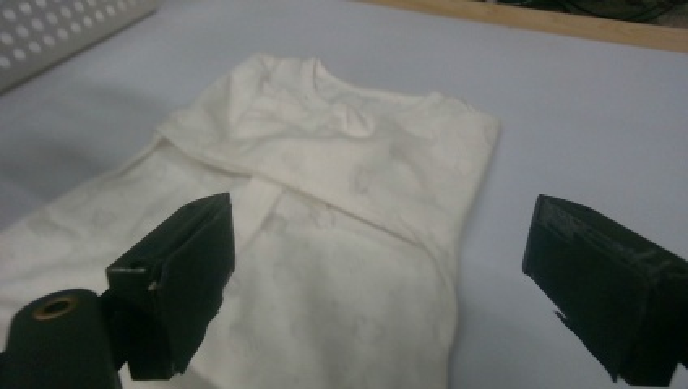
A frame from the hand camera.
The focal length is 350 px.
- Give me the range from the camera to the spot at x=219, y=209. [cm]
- about 8.2 cm
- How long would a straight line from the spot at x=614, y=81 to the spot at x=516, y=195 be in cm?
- about 16.1 cm
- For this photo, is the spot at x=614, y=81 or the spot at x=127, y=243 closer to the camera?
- the spot at x=127, y=243
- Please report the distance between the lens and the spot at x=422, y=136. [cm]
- about 25.8 cm
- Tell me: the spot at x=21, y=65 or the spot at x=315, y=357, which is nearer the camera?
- the spot at x=315, y=357
